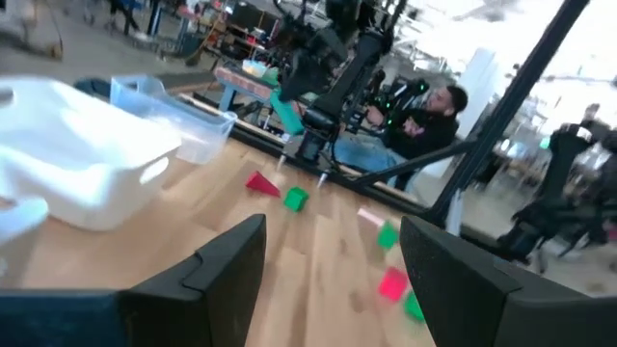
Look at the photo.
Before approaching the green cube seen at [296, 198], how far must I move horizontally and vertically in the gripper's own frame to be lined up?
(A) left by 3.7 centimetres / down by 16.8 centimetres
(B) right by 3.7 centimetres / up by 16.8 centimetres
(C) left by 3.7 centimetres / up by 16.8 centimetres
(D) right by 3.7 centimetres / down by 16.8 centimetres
A
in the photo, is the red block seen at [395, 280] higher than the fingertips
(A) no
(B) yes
A
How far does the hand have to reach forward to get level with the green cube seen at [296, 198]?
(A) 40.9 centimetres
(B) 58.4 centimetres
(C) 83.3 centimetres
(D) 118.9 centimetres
A
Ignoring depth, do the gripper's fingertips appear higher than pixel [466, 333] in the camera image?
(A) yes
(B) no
A
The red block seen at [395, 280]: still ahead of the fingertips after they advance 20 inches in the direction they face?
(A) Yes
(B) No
B
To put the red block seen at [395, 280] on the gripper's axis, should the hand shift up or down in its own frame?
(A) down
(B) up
A
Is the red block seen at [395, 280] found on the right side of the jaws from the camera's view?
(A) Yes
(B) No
A
